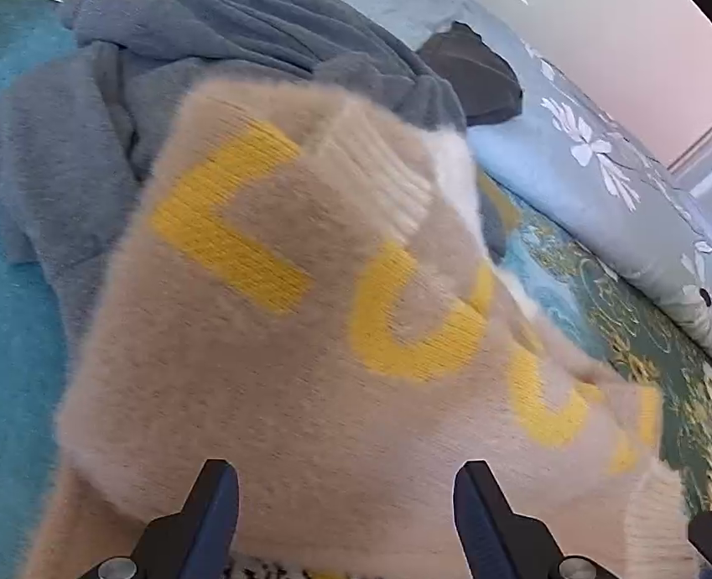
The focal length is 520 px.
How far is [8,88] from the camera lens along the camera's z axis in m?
0.218

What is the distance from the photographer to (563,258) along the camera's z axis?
0.542 meters

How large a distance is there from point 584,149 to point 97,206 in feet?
2.237

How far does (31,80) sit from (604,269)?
24.23 inches

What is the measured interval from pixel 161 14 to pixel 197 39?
1.13 inches

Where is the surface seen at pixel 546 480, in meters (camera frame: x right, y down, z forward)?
(0.086, 0.084, 0.209)

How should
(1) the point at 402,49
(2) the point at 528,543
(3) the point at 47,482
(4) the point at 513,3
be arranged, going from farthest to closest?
(4) the point at 513,3 → (1) the point at 402,49 → (3) the point at 47,482 → (2) the point at 528,543

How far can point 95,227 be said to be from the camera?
18.0cm

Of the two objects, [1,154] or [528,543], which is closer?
[528,543]

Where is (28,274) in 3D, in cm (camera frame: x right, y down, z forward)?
(-15.1, -1.0, 20.5)

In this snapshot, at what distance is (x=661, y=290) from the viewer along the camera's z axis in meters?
0.614

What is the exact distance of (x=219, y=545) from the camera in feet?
0.297

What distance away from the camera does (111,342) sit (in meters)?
0.146

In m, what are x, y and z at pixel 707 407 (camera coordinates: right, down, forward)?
(0.474, 0.145, 0.566)

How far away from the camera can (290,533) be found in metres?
0.170

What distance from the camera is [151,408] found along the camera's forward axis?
15.0 cm

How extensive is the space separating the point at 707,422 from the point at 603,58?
1.426m

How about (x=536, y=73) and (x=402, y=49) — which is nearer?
(x=402, y=49)

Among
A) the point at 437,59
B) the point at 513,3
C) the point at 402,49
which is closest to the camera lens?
the point at 402,49

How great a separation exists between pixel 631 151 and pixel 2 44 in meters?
1.067

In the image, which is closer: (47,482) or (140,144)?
(47,482)

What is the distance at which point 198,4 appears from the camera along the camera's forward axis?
25.2 centimetres

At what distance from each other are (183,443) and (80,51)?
0.222 m
